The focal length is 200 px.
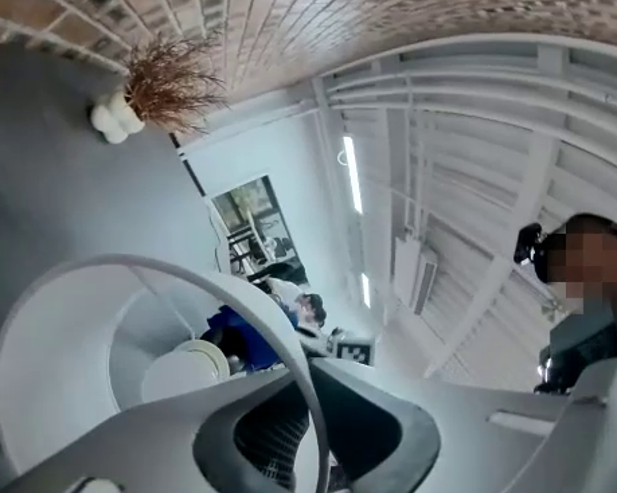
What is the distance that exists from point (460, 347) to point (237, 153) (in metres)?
5.193

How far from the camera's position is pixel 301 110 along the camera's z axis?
10.383ft

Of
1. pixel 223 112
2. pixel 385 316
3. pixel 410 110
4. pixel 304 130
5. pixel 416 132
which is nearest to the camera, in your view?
pixel 410 110

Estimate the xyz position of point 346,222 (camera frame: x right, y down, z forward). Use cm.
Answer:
(79.7, -51.5, 424.8)

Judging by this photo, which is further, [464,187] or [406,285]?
[406,285]

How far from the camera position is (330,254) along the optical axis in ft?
18.291

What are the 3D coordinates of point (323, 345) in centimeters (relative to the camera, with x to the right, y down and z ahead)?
(2.5, 16.5, 31.3)

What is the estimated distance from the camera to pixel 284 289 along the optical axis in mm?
2241

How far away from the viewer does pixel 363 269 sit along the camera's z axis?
5286 mm

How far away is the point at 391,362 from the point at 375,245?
2.790 m

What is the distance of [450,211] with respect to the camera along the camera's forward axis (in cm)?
217.1

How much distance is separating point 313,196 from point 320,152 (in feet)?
3.193

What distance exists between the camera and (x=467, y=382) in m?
2.754

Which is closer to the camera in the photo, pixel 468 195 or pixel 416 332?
pixel 468 195

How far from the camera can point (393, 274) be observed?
3.720 m

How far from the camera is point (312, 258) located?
544.1 cm

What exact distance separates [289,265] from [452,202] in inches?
83.80

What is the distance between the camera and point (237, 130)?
3038mm

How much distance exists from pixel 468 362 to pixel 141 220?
4.350m

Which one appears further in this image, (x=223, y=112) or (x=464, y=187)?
(x=223, y=112)

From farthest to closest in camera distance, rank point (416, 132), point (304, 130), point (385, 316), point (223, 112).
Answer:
point (385, 316) → point (304, 130) → point (223, 112) → point (416, 132)

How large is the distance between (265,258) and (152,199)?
10.496ft

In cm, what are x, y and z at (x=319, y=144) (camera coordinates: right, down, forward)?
(21.6, -204.0, 381.2)
